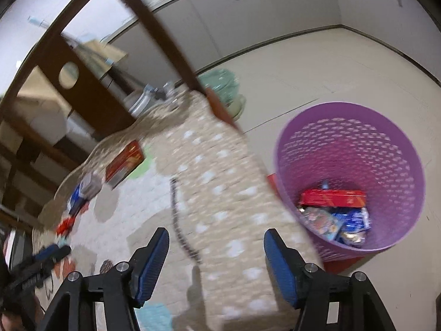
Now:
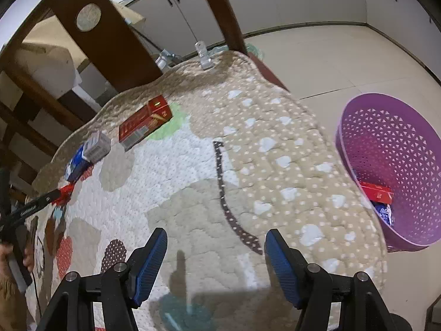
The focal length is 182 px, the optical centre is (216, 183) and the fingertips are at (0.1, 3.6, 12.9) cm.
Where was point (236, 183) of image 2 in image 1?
[185, 211]
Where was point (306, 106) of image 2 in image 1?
[240, 138]
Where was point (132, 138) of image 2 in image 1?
[116, 178]
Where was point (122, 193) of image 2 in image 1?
[111, 222]
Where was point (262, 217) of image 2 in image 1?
[201, 236]
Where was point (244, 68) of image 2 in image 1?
[198, 108]
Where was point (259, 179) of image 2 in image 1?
[201, 206]
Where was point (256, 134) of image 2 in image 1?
[201, 169]
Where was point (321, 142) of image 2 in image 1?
[250, 168]
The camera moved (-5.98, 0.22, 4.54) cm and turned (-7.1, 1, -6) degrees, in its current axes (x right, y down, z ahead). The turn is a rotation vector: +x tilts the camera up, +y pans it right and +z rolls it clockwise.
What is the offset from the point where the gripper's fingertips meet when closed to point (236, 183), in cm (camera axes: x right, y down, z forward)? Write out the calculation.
Same point in image 1: (185, 211)
Lens distortion: small
With the camera's turn undone = (185, 211) rotated by (7.1, -1, 6) degrees = (180, 185)
Parallax in x = 180 − 236 = -56 px
Pixels from centre = 180 − 216 = -36 px
Depth = (focal length × move right − pixels from centre × move ahead) ÷ parallax = (182 × (-5.98) − (-36) × 4.54) ÷ (-56) = (-1088.36 − (-163.44)) ÷ (-56) = -924.92 ÷ (-56) = 16.5 cm
Right of the camera = (x − centre x) × depth ÷ focal length = (236 − 216) × 16.5 ÷ 182 = 1.8 cm
Down from the camera = (y − centre y) × depth ÷ focal length = (183 − 183) × 16.5 ÷ 182 = 0.0 cm
From the fingertips = (right, down, depth) − fingertips = (1.8, 0.0, 16.5) − (0.1, 3.6, 12.9) = (1.7, -3.6, 3.6) cm
Between the fingers? no
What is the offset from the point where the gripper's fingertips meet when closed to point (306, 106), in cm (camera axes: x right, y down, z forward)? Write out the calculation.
Same point in image 1: (240, 138)
Lens distortion: too large to triangulate
Depth by eye ≈ 15.8 cm
Right of the camera ≈ 9.3 cm
Down from the camera ≈ -7.9 cm
From the fingertips = (right, down, depth) − fingertips = (9.3, -7.9, 15.8) − (0.1, 3.6, 12.9) = (9.2, -11.5, 2.9) cm
Between the fingers? no
